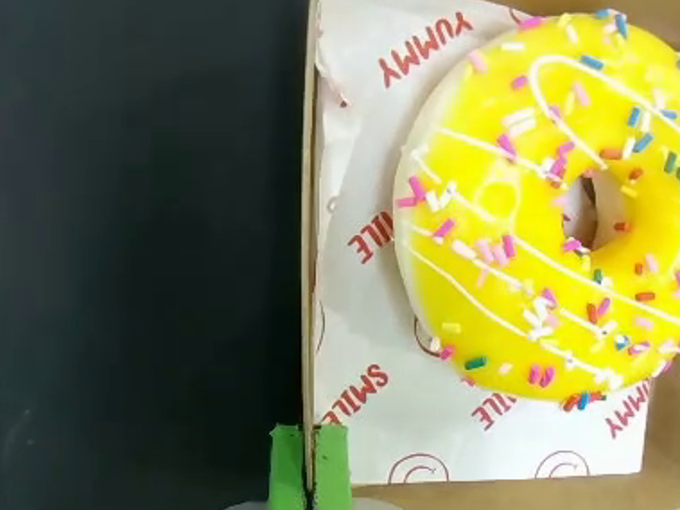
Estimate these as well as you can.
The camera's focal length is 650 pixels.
> Would you say the spot at pixel <27, 412> sits under 8 cm away from the camera? Write 1 for yes and 0 for no.
0
> What is the depth value of the spot at pixel <607, 320> (cm)? Round it.
14 cm
> When you look at this photo, can you tell me which of the two, the spot at pixel <99, 345> or the spot at pixel <483, 9>, is positioned farther away from the camera that took it?
The spot at pixel <99, 345>
